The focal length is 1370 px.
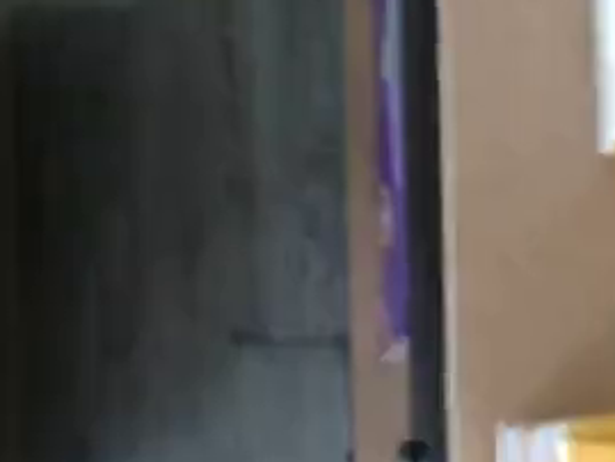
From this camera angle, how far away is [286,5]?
3.348 ft

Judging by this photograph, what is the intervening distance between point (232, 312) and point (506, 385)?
740 mm

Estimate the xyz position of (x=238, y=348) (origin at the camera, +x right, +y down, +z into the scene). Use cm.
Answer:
(-4.9, 8.3, 98.1)

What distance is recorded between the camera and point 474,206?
25.6cm

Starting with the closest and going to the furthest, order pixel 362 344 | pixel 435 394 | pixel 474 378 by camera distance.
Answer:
1. pixel 474 378
2. pixel 435 394
3. pixel 362 344

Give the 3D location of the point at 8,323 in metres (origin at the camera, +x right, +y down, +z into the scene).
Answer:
(-0.207, 0.065, 0.982)

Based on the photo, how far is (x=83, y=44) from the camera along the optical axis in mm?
1014

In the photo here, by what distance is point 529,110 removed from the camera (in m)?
0.26

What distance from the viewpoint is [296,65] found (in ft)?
3.33

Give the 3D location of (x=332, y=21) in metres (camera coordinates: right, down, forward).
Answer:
(0.019, -0.153, 1.019)

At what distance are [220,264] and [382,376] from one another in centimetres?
15.6

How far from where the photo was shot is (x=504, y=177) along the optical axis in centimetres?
25.7

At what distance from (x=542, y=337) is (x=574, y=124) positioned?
0.04 metres

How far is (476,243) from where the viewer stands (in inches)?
10.05

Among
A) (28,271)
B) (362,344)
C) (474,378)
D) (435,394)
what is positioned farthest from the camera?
(28,271)

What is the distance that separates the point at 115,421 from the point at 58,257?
12.2 centimetres

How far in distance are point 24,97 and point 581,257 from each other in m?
0.80

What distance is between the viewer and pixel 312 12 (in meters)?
1.02

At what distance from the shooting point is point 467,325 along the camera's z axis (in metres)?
0.25

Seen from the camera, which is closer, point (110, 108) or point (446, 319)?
point (446, 319)

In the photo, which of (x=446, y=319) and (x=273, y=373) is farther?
(x=273, y=373)

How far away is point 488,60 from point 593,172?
29 mm

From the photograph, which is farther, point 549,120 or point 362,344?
point 362,344
